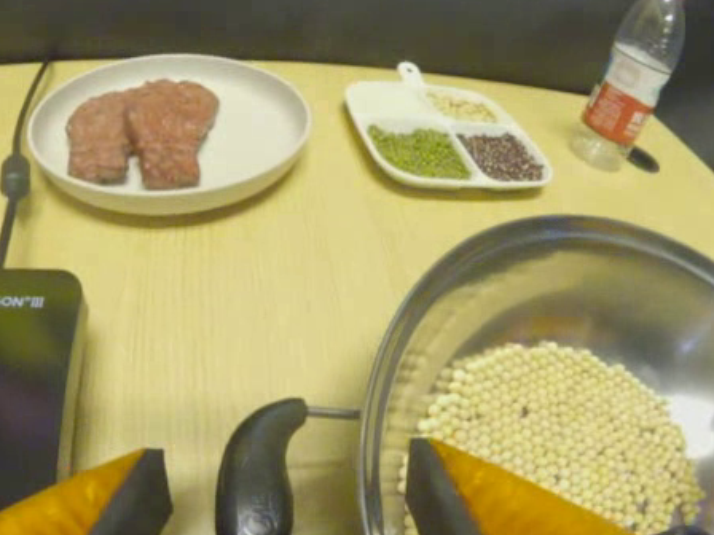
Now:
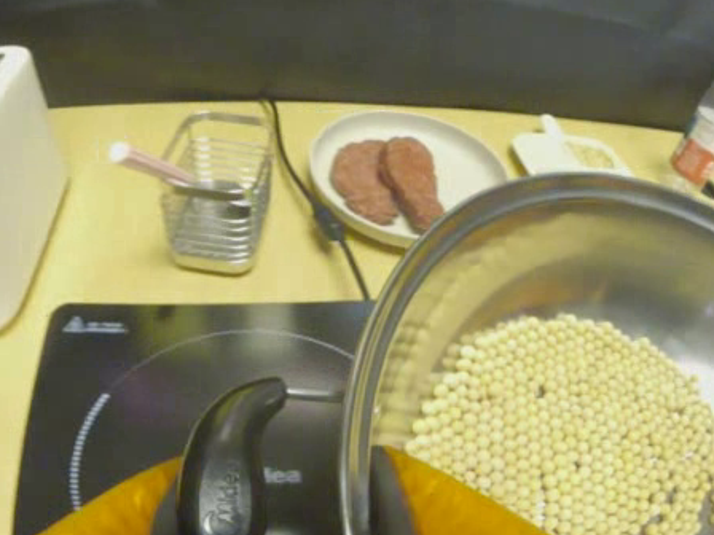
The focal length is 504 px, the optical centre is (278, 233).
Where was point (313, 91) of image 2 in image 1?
[107, 45]
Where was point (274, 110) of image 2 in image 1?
[53, 67]
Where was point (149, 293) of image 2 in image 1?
out of view
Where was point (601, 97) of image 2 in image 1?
[493, 51]
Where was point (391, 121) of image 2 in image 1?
[175, 66]
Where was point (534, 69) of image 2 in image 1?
[388, 9]
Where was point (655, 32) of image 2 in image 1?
out of view
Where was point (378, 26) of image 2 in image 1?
out of view
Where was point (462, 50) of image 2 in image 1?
out of view
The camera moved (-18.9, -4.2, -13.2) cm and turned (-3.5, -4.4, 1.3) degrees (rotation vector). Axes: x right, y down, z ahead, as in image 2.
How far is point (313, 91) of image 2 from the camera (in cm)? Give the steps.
In image 1: (107, 45)
Lens distortion: too large to triangulate
Depth ~ 57.9 cm
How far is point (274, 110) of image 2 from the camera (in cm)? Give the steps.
In image 1: (53, 67)
Lens distortion: too large to triangulate
Depth ~ 57.2 cm
